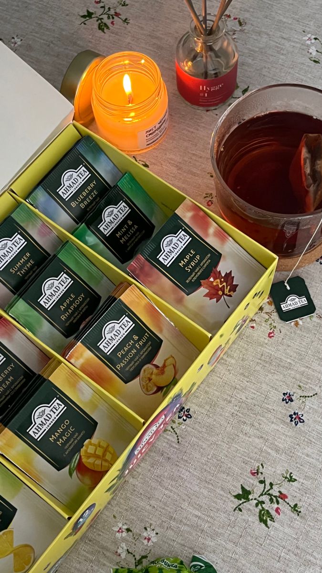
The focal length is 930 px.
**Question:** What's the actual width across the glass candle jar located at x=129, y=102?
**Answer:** Around 5.3 cm

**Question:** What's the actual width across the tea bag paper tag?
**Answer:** Around 2.9 cm

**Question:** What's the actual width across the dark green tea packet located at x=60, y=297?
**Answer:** Around 6.0 cm

